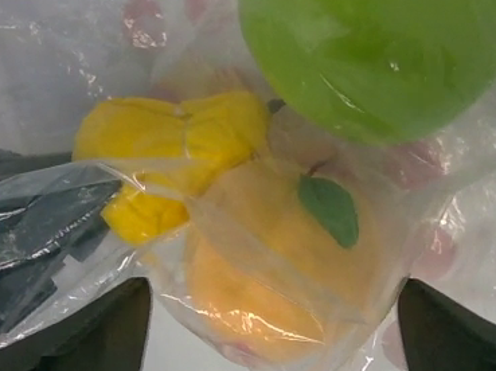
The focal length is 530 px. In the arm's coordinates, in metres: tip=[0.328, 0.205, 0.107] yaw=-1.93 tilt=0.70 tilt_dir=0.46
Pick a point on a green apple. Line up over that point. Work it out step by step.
Green apple: at (385, 0)
Going straight down, the gripper lands at: (345, 228)
Offset right in the image ≈ 0.019 m
Offset up in the image ≈ 0.075 m
Image right, in the arm's axes = (cos(yaw), sin(yaw)) = (cos(-1.93), sin(-1.93)) = (-0.352, -0.936)
Image up, in the arm's axes = (-sin(yaw), cos(yaw)) = (0.936, -0.352)
Move = offset right × image right + offset up × image up = 0.019 × (-0.352, -0.936) + 0.075 × (0.936, -0.352) = (0.064, -0.044) m
New position = tip + move = (0.328, 0.205) + (0.064, -0.044) = (0.392, 0.161) m
Distance to move = √(0.064² + (-0.044)²) = 0.078 m
Lined up before moving (within 0.02 m)? 0.078 ≥ 0.02, so no
